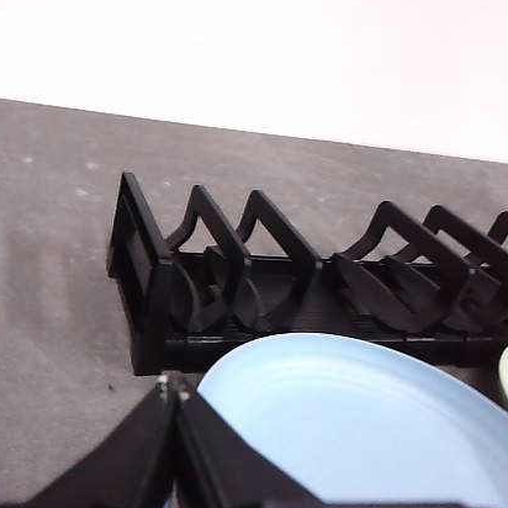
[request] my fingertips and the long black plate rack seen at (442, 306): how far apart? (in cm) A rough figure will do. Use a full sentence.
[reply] Right now, the long black plate rack seen at (442, 306) is 30 cm from the gripper tips.
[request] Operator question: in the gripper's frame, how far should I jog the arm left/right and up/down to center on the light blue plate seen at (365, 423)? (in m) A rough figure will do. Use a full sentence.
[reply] The sideways and vertical offset from the gripper's axis to the light blue plate seen at (365, 423) is 0.11 m right and 0.12 m down.
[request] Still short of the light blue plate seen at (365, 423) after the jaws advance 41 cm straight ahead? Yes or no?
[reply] No
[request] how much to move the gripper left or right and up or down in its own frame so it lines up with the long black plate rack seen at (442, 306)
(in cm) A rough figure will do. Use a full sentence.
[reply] The sideways and vertical offset from the gripper's axis to the long black plate rack seen at (442, 306) is 18 cm right and 8 cm down.
